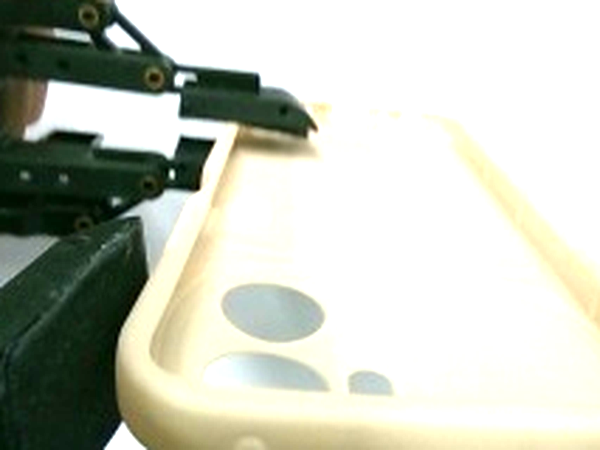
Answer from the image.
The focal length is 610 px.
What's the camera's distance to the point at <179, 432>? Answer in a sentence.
The camera sees the point at <179, 432> at a depth of 0.066 m.

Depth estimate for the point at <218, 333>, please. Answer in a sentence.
From where the picture was taken, the point at <218, 333> is about 0.093 m away.

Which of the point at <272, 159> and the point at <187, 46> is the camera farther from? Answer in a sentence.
Of the point at <272, 159> and the point at <187, 46>, the one with the larger depth is the point at <187, 46>.

